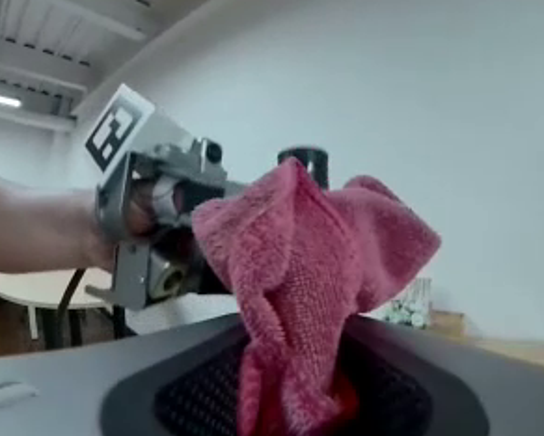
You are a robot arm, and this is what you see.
Input: Depth check: is the surface at x=68, y=38 in front of the cloth at x=300, y=265 from the camera's point of view?
Output: nope
Input: The surface at x=341, y=82 — depth (centimeters)?
Output: about 106.3 cm
Input: How far back from the lens is the surface at x=312, y=362 (centimeters)?
Output: about 8.6 cm
Input: Compute the norm of the vector from the cloth at x=300, y=265 to the surface at x=300, y=19. Report lengths in centimeters.
Output: about 149.6 cm
Input: Distance between the surface at x=531, y=109 and the surface at x=68, y=38 please
Report lengths in centimeters.
Output: about 404.5 cm
Input: Say whether the surface at x=163, y=54 sits closer to the lens than the surface at x=531, y=109 does.
Output: nope
Input: What is the Euclidean distance between the surface at x=163, y=54 and the surface at x=312, y=362 (centimeters)?
Output: about 263.2 cm
